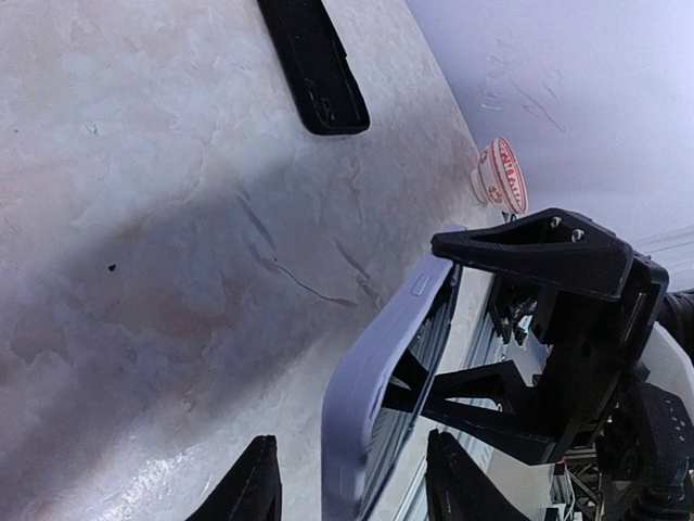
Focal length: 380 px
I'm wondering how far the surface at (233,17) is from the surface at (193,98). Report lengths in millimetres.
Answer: Just about 84 millimetres.
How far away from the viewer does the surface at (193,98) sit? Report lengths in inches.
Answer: About 7 inches.
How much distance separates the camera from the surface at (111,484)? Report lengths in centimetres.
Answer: Close to 11 centimetres.
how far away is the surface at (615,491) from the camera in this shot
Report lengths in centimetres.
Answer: That's 9 centimetres.
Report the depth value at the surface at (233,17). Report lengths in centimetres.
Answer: I'd say 21 centimetres.
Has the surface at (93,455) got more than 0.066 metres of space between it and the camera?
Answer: Yes
